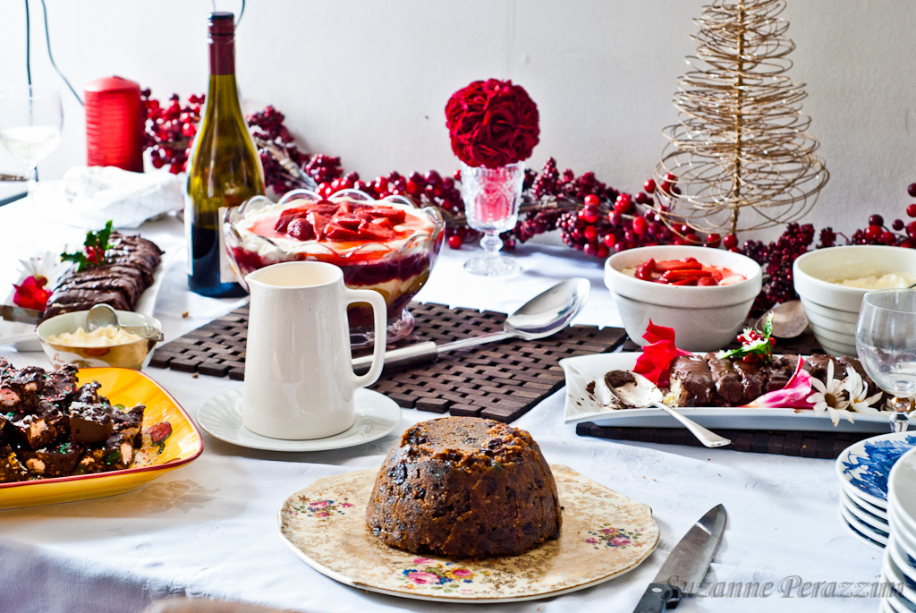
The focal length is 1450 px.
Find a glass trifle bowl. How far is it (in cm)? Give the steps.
Pixel: (343, 242)
Opposite edges: (224, 217), (431, 268)
Size in pixels = √((431 − 224)² + (268 − 217)²) = 213 px
True size ≈ 20.6 cm
Depth = focal length × true size / size in pixels = 1450 × 20.6 / 213 = 140.2 cm
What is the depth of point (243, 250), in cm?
137.4
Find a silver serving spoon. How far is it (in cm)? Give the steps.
Pixel: (516, 324)
Opposite edges: (356, 369), (587, 297)
Size in pixels = √((587 − 356)² + (369 − 297)²) = 242 px
True size ≈ 24.1 cm
Depth = focal length × true size / size in pixels = 1450 × 24.1 / 242 = 144.4 cm
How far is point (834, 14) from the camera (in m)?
1.582
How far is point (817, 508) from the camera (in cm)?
109.3
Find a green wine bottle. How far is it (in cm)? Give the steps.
Pixel: (220, 166)
Opposite edges: (208, 293), (228, 12)
Size in pixels = √((228 − 208)² + (293 − 12)²) = 282 px
True size ≈ 30.2 cm
Depth = focal length × true size / size in pixels = 1450 × 30.2 / 282 = 155.3 cm
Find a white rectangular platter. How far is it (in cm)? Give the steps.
Pixel: (702, 416)
Opposite edges: (568, 388), (911, 427)
Size in pixels = √((911 − 568)² + (427 − 388)²) = 345 px
True size ≈ 28.5 cm
Depth = focal length × true size / size in pixels = 1450 × 28.5 / 345 = 119.8 cm
